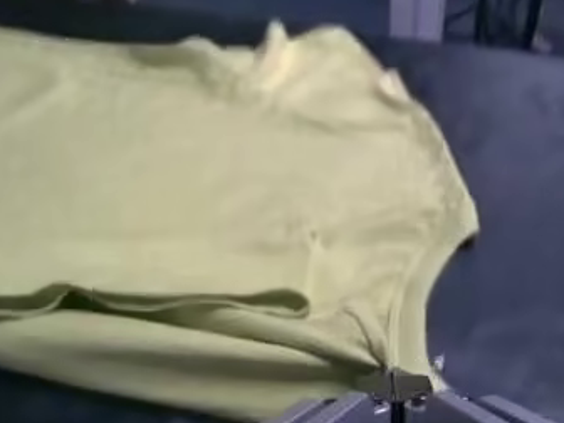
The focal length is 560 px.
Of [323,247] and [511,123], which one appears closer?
[323,247]

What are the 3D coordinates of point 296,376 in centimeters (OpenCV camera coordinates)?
(0.7, 7.9, 26.0)

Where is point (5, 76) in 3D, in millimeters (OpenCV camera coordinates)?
(-229, -112, 513)

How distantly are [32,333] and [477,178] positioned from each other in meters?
0.276

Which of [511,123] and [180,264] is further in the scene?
[511,123]

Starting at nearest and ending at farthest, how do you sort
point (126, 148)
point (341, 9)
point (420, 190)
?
point (420, 190), point (126, 148), point (341, 9)

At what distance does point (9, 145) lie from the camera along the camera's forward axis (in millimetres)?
429

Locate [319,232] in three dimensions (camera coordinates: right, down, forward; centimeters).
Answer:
(2.3, 1.3, 32.5)

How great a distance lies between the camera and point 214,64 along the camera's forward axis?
1.566ft

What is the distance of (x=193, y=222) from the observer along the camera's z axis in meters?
0.344

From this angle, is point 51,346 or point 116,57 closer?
point 51,346

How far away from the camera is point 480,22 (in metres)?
2.203

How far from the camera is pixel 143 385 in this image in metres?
0.258

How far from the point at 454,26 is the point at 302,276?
2.598 metres

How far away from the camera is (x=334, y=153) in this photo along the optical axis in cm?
39.0

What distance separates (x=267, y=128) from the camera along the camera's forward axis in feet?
1.385

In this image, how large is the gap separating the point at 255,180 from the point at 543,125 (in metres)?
0.227

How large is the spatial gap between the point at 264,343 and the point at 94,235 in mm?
135

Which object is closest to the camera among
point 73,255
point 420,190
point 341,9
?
point 73,255

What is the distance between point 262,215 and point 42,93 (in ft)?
0.822

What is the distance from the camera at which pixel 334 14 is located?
2.820 meters

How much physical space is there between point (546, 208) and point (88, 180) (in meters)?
0.299

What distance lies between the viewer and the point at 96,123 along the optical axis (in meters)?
0.444
